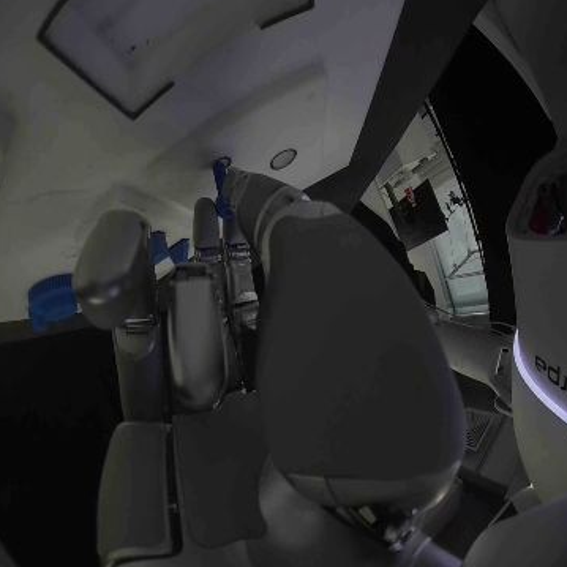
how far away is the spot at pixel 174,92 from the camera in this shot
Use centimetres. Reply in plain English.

Looking through the camera, the spot at pixel 174,92 is about 6.7cm away.

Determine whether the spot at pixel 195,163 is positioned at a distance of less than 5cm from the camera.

No

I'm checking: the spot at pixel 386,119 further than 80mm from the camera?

Yes

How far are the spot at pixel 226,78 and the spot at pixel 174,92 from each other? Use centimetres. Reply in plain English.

The 3D distance between the spot at pixel 226,78 and the spot at pixel 174,92 comes to 2.3cm.

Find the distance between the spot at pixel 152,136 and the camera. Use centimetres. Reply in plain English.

From the viewpoint of this photo, the spot at pixel 152,136 is 8.2cm away.

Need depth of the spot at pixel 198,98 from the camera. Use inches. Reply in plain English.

The depth of the spot at pixel 198,98 is 3.0in.

